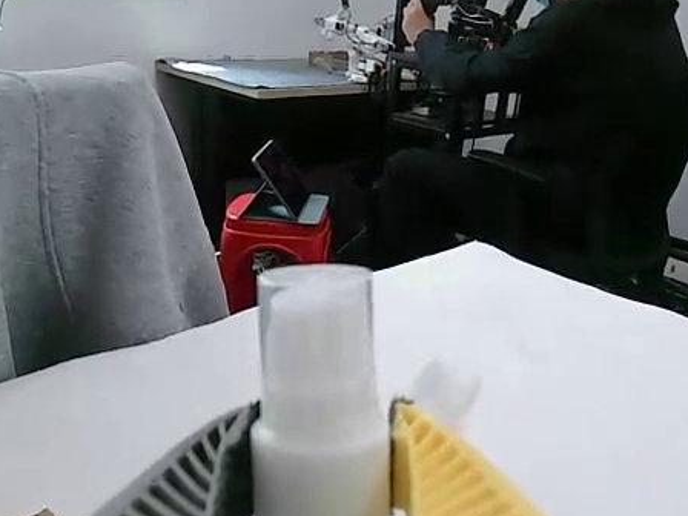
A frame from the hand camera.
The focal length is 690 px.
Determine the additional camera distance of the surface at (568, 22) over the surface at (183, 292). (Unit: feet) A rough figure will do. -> 3 ft.
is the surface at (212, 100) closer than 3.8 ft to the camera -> No.
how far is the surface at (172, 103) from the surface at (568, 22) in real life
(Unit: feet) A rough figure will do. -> 5 ft.
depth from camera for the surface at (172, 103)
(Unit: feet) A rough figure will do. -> 8 ft.
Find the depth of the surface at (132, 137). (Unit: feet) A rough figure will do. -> 2 ft.
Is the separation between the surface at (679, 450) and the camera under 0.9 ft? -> No.
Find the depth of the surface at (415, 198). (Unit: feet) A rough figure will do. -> 6 ft.
